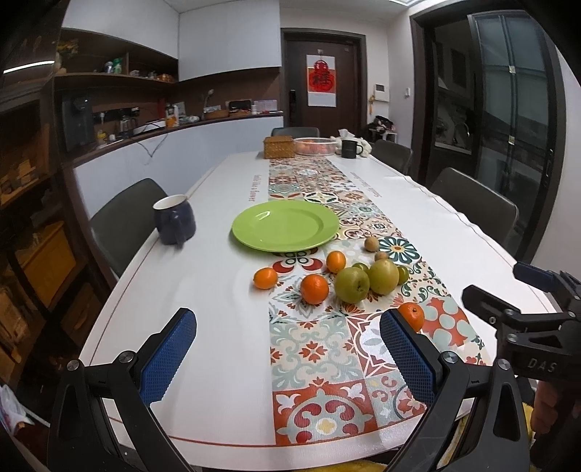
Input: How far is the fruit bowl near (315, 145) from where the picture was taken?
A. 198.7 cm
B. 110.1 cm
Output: B
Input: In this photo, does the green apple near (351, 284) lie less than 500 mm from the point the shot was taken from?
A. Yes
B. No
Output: A
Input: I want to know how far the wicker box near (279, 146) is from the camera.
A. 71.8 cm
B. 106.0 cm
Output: B
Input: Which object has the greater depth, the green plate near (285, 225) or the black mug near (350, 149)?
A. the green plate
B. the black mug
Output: B
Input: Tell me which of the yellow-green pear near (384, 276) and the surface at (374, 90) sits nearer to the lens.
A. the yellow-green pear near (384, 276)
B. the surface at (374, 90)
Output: A
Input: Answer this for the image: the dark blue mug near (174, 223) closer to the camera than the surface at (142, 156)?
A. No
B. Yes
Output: B
